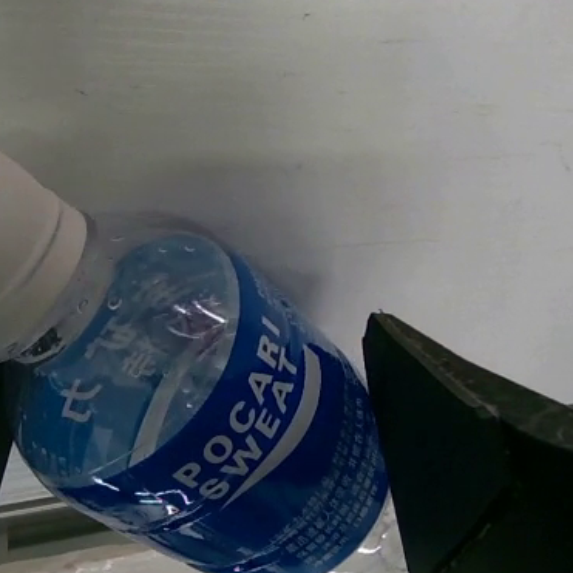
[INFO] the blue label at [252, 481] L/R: right
